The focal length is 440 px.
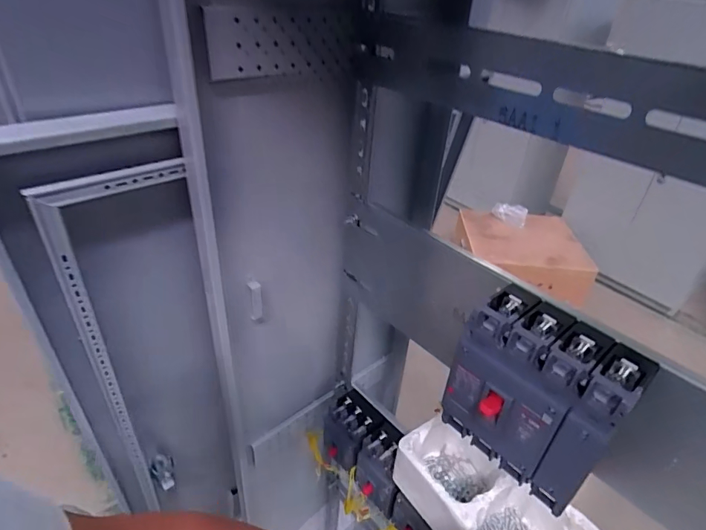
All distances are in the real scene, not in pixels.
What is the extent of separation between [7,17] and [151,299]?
1.184 ft

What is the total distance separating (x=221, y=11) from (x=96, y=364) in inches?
16.88

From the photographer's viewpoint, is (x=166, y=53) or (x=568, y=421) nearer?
(x=568, y=421)

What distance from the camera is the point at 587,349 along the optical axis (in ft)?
1.221

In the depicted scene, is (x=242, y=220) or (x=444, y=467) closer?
(x=444, y=467)

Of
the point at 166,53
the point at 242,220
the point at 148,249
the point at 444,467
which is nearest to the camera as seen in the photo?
the point at 166,53

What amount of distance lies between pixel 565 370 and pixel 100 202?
446 mm

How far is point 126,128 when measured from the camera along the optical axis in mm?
384

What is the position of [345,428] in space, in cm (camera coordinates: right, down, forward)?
(-1.2, 26.1, 69.4)

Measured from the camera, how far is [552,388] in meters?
0.356

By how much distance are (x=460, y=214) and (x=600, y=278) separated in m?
0.872

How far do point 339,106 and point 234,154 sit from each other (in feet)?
0.482

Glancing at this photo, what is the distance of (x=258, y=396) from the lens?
0.890 metres

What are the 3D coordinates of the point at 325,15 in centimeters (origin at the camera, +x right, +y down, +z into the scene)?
(-2.8, -25.9, 45.8)

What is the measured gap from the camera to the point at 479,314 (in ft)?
1.296

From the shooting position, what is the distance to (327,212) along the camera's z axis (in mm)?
685

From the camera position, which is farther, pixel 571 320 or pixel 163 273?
pixel 163 273

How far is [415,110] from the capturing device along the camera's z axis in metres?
0.549

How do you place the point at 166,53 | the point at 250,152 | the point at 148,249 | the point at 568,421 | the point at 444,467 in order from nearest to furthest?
the point at 568,421 < the point at 166,53 < the point at 148,249 < the point at 250,152 < the point at 444,467

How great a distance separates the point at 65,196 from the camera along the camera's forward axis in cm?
38.8

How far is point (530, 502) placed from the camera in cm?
56.7

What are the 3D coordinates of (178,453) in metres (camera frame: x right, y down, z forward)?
(-0.341, 0.368, 0.857)

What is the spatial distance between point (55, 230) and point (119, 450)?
43.0 centimetres
